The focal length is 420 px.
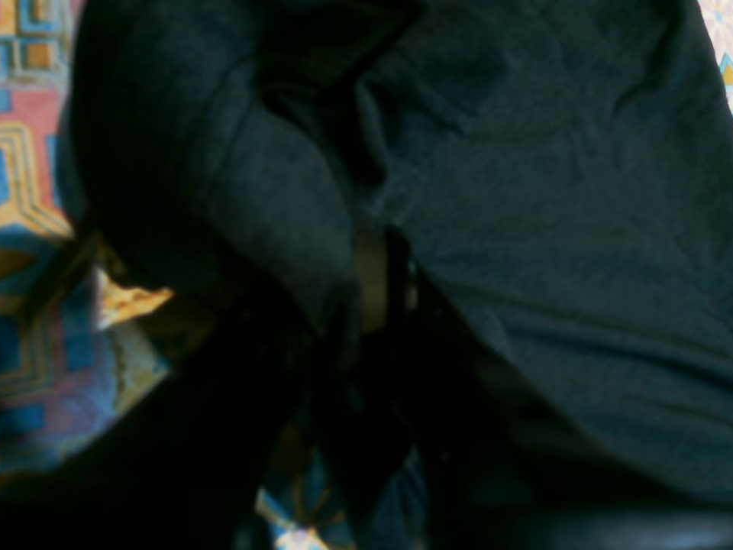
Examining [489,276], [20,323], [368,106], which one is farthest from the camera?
[489,276]

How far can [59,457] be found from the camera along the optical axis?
0.321 ft

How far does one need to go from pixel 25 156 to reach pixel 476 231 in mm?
138

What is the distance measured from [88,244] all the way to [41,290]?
1.5 cm

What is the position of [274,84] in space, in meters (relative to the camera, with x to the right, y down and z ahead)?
(-0.027, -0.055, 0.120)

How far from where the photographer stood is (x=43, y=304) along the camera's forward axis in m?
0.100

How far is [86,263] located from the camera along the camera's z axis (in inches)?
4.10

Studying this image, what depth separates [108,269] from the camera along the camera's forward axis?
104 millimetres

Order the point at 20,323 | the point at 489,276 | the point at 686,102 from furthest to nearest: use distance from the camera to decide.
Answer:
the point at 686,102 > the point at 489,276 > the point at 20,323

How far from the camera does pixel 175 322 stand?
0.107 m

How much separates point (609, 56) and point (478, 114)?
9.1 cm

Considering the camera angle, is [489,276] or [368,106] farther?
[489,276]

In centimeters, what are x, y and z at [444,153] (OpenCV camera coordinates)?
(2.8, -4.3, 15.0)

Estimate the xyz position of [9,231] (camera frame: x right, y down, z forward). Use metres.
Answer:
(-0.087, -0.011, 0.098)

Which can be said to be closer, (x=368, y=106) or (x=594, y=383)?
(x=368, y=106)

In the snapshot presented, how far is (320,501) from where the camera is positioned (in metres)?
0.113

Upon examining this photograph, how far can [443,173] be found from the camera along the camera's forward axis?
0.150 meters

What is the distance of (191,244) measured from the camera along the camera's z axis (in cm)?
10.3

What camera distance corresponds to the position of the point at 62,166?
0.102 meters

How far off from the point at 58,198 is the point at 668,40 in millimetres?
270

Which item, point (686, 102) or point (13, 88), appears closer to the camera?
point (13, 88)

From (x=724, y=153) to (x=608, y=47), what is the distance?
0.296 feet
